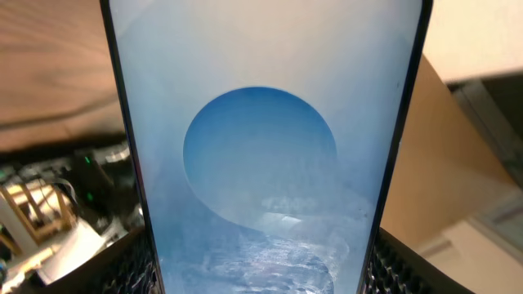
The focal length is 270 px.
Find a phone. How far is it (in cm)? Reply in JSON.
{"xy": [265, 82], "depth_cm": 7.0}
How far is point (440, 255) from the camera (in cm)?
251.0
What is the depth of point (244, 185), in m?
0.082
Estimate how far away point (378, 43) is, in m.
0.067
